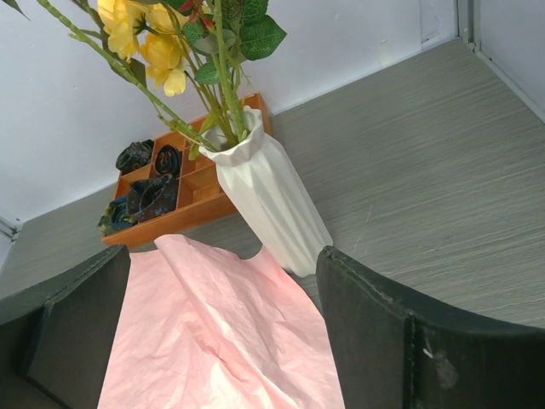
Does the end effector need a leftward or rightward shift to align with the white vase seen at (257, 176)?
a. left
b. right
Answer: b. right
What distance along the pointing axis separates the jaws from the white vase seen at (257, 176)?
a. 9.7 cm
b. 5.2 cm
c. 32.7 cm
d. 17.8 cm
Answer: d. 17.8 cm
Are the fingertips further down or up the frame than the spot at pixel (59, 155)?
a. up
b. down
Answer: b. down
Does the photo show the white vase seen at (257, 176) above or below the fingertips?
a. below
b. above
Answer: b. above
